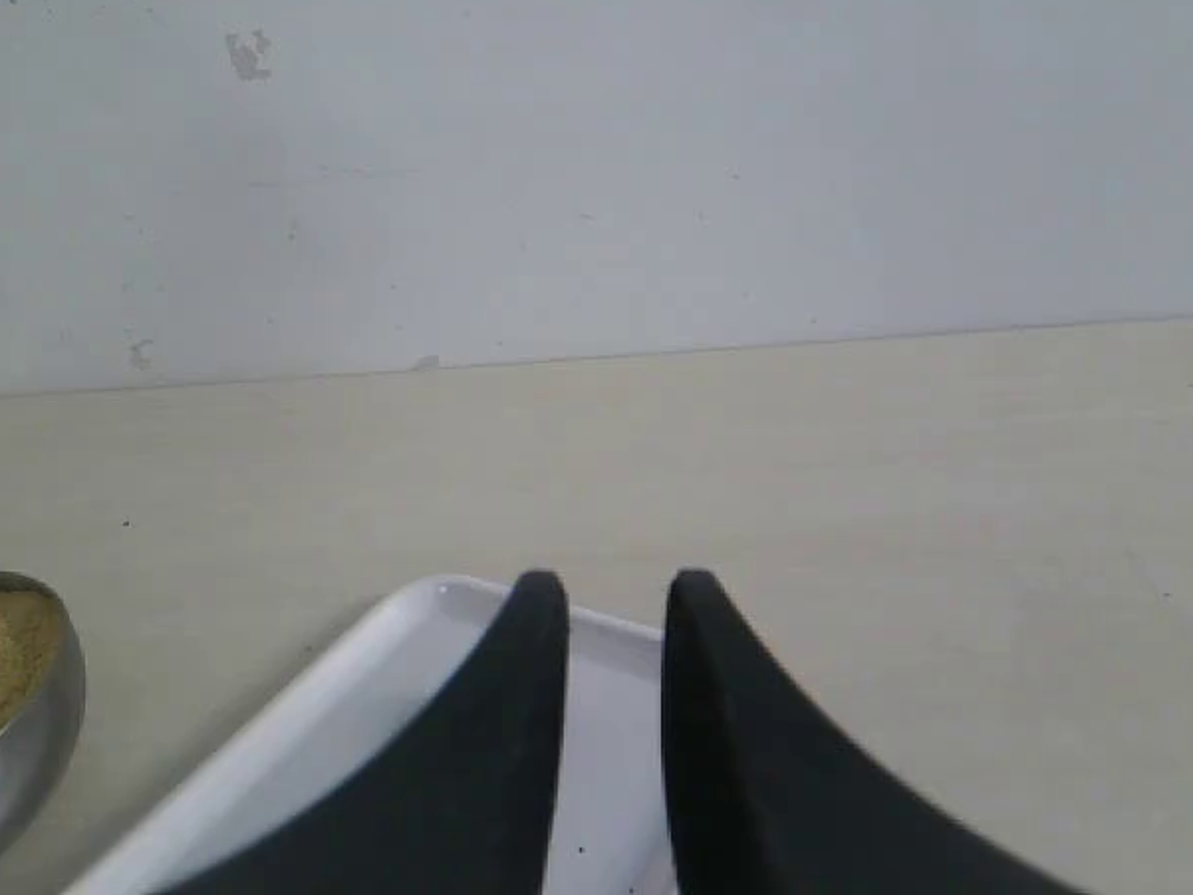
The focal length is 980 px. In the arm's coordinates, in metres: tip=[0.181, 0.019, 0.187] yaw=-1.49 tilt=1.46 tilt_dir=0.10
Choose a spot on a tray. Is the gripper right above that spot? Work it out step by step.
Tray: pixel (372, 689)
Where the gripper would land: below the picture
Offset right in the picture ≈ -0.141 m
Offset up in the picture ≈ 0.231 m
Picture right, in the arm's axes = (cos(yaw), sin(yaw)) = (cos(-1.49), sin(-1.49)) = (0.081, -0.997)
Picture up, in the arm's axes = (-sin(yaw), cos(yaw)) = (0.997, 0.081)
Move = offset right × picture right + offset up × picture up = -0.141 × (0.081, -0.997) + 0.231 × (0.997, 0.081) = (0.219, 0.159) m
Goal = tip + move = (0.181, 0.019) + (0.219, 0.159) = (0.400, 0.178) m
Distance to move = √(0.219² + 0.159²) = 0.271 m
Lined up (within 0.02 m)? 0.271 ≥ 0.02, so no
